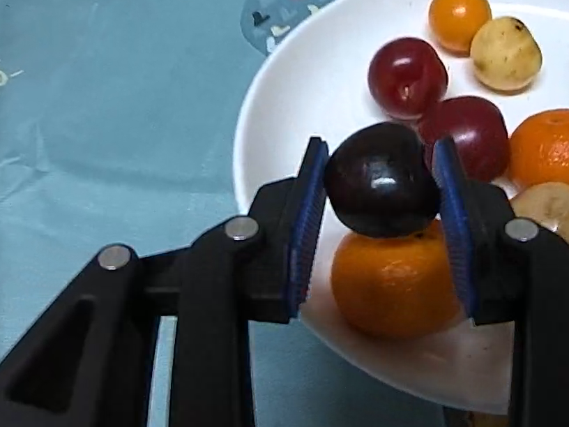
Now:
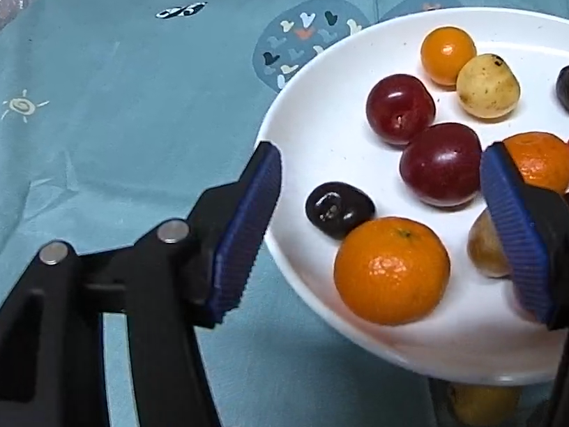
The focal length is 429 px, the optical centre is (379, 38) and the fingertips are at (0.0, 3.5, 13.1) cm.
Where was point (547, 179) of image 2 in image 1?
out of view
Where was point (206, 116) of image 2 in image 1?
[189, 84]
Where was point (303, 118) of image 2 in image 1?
[295, 86]
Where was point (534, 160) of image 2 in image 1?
[568, 144]
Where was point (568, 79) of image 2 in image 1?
out of view
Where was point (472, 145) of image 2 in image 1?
[496, 123]
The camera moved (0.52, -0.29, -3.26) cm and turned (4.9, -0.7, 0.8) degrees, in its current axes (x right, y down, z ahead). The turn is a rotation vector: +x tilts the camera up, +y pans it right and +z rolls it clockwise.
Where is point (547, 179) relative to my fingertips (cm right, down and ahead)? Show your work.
In image 1: out of view, so can't triangulate
Depth ≈ 17.8 cm
Right of the camera ≈ 7.7 cm
Down from the camera ≈ 6.5 cm
Offset = (right, down, depth) - fingertips = (7.7, 6.5, 17.8) - (0.0, 3.5, 13.1) = (7.7, 3.0, 4.7) cm
Between the fingers? no
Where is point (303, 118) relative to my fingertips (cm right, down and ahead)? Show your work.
In image 1: (295, 86)
Lens distortion: small
Corrected for the turn = (295, 86) rotated by (-4.9, 0.7, -0.8) degrees = (300, 125)
Disparity in y = 125 - 118 = 7 px, too small to triangulate
Depth ≈ 24.2 cm
Right of the camera = (x - centre x) · depth / focal length = (303 - 379) · 24.2 / 429 = -4.3 cm
Down from the camera = (y - centre y) · depth / focal length = (118 - 38) · 24.2 / 429 = 4.5 cm
Offset = (right, down, depth) - fingertips = (-4.3, 4.5, 24.2) - (0.0, 3.5, 13.1) = (-4.3, 1.0, 11.1) cm
Between the fingers? no
